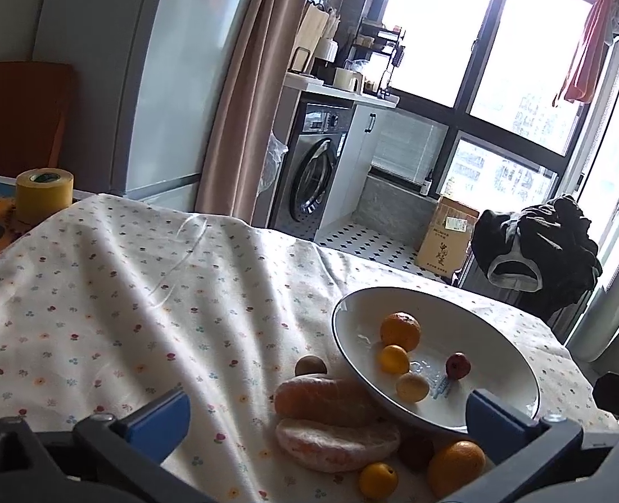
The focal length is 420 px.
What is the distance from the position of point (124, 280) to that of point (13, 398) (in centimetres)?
16.2

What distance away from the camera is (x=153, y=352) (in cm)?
29.6

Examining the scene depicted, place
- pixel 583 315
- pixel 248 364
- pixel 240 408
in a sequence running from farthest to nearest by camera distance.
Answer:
1. pixel 583 315
2. pixel 248 364
3. pixel 240 408

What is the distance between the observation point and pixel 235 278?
0.448 m

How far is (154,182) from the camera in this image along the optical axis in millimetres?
1072

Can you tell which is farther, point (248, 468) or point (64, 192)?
point (64, 192)

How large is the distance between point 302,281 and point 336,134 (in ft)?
5.616

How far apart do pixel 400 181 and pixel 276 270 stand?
2.593 metres

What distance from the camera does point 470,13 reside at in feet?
7.845

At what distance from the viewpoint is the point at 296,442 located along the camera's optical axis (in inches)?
9.77

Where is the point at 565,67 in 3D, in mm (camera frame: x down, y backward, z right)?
(-1250, -2154, 1630)

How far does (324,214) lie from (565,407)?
207.5cm

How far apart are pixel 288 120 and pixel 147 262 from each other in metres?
1.317

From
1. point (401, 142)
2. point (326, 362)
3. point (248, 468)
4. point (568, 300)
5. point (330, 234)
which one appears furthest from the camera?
point (401, 142)

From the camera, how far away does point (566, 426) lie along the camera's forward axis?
77mm

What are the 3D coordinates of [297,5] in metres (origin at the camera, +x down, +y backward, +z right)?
(-0.783, -1.165, -0.047)

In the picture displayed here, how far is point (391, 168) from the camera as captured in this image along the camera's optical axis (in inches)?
115.86

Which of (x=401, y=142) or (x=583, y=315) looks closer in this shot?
(x=583, y=315)

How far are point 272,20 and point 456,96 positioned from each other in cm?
187.6

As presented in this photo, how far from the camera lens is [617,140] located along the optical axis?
65.11 inches

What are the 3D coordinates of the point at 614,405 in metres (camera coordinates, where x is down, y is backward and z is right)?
(0.070, -0.151, 0.147)

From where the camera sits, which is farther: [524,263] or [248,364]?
[524,263]

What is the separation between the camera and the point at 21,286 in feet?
1.041
